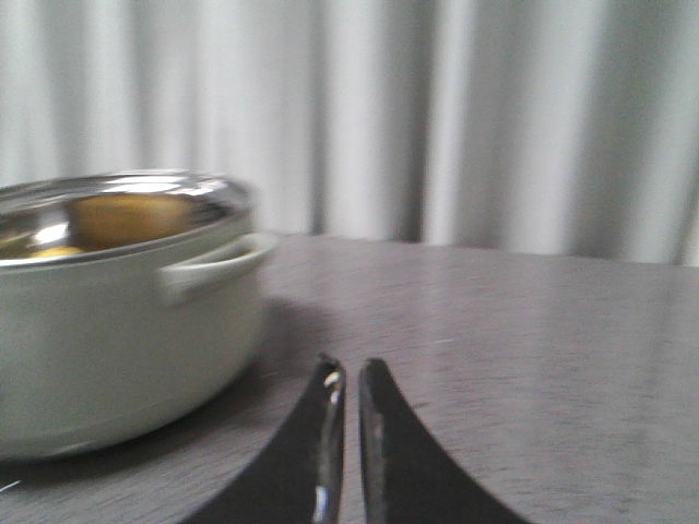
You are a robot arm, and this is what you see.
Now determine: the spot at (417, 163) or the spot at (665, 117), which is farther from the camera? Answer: the spot at (417, 163)
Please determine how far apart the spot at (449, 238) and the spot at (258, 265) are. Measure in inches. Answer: 17.0 inches
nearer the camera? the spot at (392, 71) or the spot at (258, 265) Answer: the spot at (258, 265)
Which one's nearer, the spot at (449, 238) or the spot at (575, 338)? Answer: the spot at (575, 338)
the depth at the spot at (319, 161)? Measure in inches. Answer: 28.7 inches
